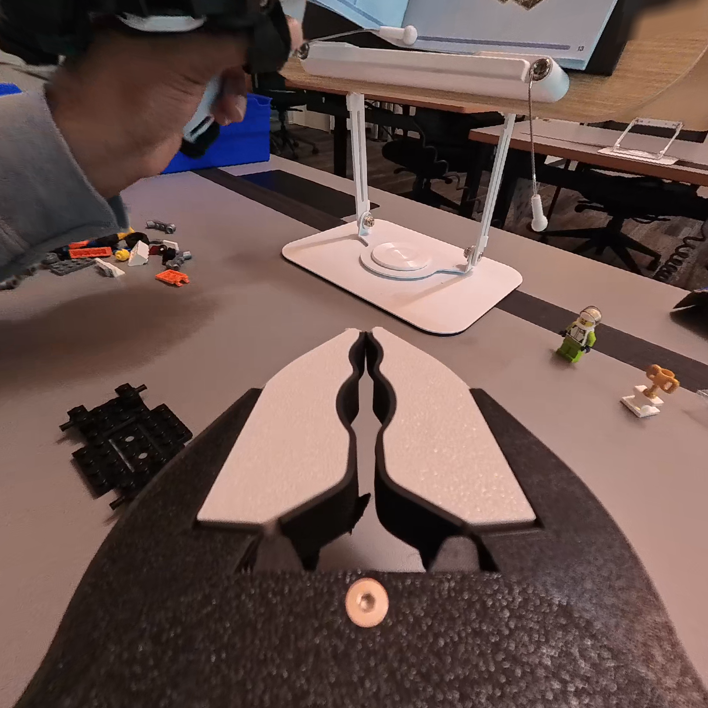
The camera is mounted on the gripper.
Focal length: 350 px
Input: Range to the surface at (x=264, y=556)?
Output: about 5.9 cm
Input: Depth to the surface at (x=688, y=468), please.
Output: about 19.7 cm
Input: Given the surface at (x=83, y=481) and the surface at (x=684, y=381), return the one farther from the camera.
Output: the surface at (x=684, y=381)
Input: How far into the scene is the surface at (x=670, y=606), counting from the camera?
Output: about 14.5 cm
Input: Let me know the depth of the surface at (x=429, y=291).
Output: about 33.4 cm
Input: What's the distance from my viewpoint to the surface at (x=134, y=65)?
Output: about 18.6 cm
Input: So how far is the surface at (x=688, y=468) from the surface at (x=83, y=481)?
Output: about 33.0 cm
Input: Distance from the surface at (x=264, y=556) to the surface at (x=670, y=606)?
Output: about 18.9 cm
